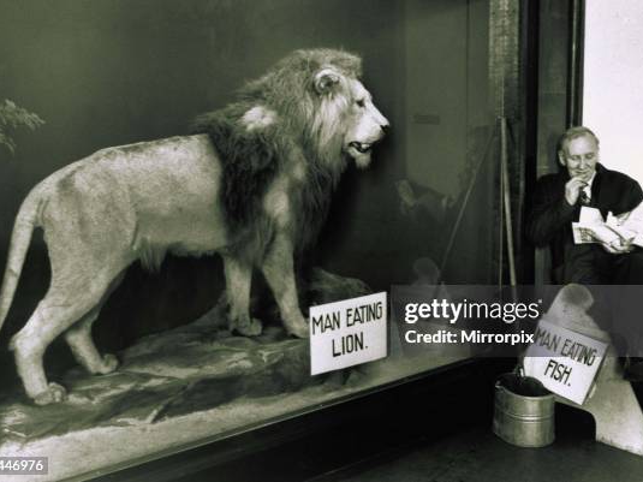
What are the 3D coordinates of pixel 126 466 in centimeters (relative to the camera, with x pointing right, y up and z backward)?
(-70, -81, -227)

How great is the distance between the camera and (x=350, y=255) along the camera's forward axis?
2.91 meters

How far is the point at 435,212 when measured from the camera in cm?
324

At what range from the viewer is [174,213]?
242cm

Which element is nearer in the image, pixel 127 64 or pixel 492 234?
pixel 127 64

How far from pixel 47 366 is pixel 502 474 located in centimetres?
198

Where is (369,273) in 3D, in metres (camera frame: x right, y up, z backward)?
(0.23, -0.15, -2.98)

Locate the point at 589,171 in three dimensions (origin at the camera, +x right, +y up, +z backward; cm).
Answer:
(132, 34, -309)

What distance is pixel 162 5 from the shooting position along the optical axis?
2.29 meters

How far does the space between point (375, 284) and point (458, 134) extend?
3.05ft

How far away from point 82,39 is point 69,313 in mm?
942

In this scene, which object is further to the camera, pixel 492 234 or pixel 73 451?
pixel 492 234

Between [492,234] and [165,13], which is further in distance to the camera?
[492,234]

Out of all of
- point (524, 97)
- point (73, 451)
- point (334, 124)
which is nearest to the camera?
point (73, 451)

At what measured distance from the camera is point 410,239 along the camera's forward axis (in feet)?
10.3

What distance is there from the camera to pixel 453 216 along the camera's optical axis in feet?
10.9

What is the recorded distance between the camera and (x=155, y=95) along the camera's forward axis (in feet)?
7.57

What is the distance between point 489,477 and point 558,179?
4.86 ft

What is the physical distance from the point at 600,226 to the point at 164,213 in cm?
207

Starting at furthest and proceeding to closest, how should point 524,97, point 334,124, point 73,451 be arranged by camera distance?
point 524,97 > point 334,124 > point 73,451

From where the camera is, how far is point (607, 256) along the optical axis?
3.13 meters

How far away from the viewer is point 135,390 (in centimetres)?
234

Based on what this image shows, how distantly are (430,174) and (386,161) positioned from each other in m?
0.31
